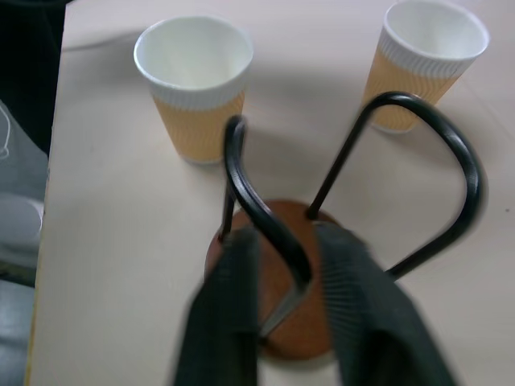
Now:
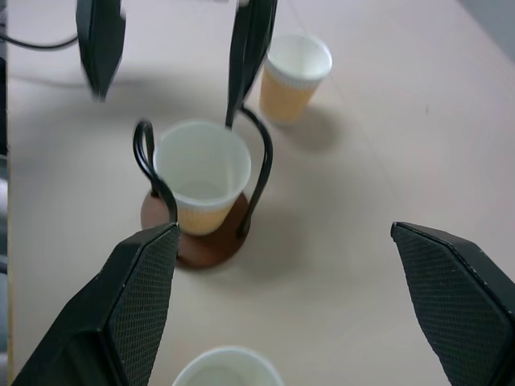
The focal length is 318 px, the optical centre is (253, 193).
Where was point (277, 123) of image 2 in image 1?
[387, 132]
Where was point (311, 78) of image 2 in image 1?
[456, 60]
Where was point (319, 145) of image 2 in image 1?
[452, 162]
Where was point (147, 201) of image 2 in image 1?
[215, 244]
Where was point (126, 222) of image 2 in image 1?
[186, 274]
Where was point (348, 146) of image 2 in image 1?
[496, 162]
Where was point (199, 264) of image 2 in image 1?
[291, 346]
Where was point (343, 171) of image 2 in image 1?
[494, 199]
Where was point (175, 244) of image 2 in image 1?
on the gripper
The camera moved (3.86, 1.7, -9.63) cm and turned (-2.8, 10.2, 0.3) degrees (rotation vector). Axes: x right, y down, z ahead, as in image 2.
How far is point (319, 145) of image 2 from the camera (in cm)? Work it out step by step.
Match in image 1: (452, 162)
Lens distortion: small
With the camera's turn undone = (452, 162) rotated by (2.8, -10.2, -0.3) degrees = (381, 149)
Parallax in x = 381 − 319 = 62 px
Pixels from centre = 381 − 253 = 128 px
Depth = (focal length × move right − pixels from centre × move ahead) ÷ parallax = (318 × 3.86 − 128 × (-9.63)) ÷ 62 = (1227.48 − (-1232.64)) ÷ 62 = 2460.12 ÷ 62 = 39.7 cm
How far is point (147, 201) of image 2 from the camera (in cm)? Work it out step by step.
Match in image 1: (215, 244)
Lens distortion: small
With the camera's turn undone = (215, 244) rotated by (2.8, -10.2, -0.3) degrees = (156, 230)
Parallax in y = 230 − 201 = 29 px
Pixels from centre = 230 − 193 = 37 px
Depth = (focal length × move down − pixels from centre × move ahead) ÷ parallax = (318 × 1.7 − 37 × (-9.63)) ÷ 29 = (540.6 − (-356.31)) ÷ 29 = 896.91 ÷ 29 = 30.9 cm
